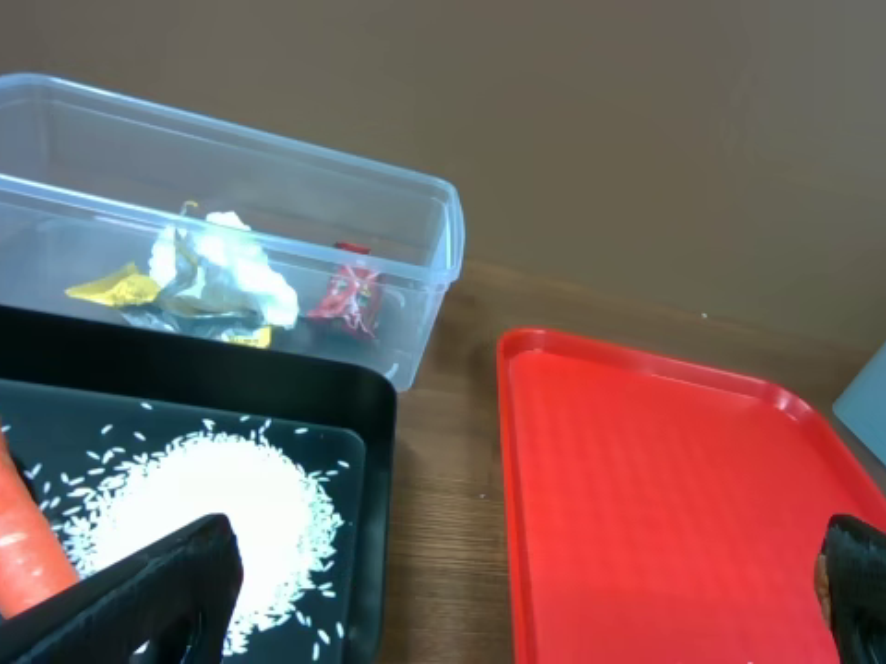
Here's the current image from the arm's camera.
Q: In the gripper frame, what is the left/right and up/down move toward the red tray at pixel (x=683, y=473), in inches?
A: The gripper should go 4.1 in right and 7.8 in down.
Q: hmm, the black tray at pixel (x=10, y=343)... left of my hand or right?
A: Looks like left.
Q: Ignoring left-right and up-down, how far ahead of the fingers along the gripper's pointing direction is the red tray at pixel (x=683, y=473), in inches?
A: Around 10.3 in forward.
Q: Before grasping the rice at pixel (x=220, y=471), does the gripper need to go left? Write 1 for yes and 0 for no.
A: 1
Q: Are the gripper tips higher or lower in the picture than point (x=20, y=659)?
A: The gripper tips are higher in the picture.
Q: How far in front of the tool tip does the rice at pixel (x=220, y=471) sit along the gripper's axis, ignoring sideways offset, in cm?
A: Roughly 16.5 cm.
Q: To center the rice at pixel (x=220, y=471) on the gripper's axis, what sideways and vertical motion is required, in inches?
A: In the tool frame, pointing the fingers straight at the rice at pixel (x=220, y=471) calls for a shift of 6.1 in left and 4.7 in down.
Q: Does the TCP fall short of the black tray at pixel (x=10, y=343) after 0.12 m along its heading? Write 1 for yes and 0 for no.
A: 1
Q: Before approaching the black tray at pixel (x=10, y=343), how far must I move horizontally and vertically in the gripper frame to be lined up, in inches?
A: It's 10.4 in left and 2.5 in down.
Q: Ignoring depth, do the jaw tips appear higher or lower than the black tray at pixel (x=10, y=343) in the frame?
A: The jaw tips are lower in the frame.
